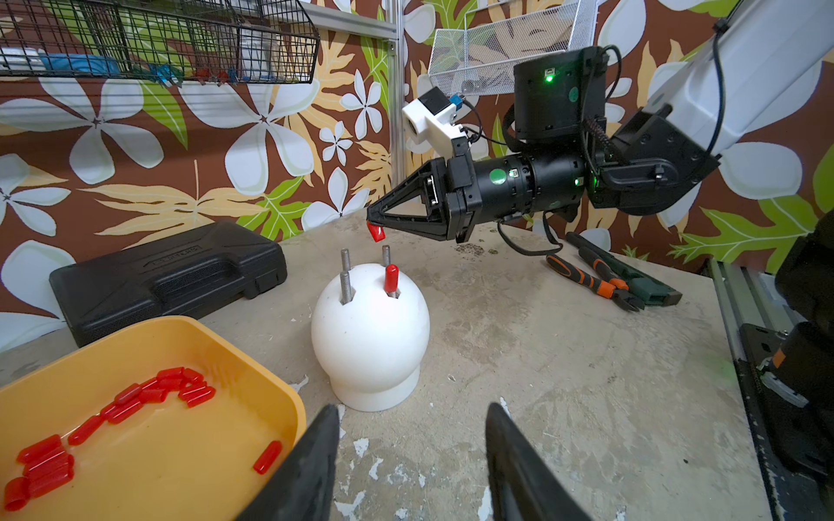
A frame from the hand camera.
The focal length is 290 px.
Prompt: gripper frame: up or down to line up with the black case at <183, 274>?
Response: Down

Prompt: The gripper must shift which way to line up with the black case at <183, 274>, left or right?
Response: Left

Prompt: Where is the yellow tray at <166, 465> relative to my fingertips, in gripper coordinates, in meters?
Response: Left: 0.205 meters; down: 0.166 meters; forward: 0.080 meters

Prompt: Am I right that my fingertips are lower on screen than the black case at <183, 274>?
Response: Yes

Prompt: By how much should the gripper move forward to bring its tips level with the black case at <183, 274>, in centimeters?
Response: 27.4 centimeters

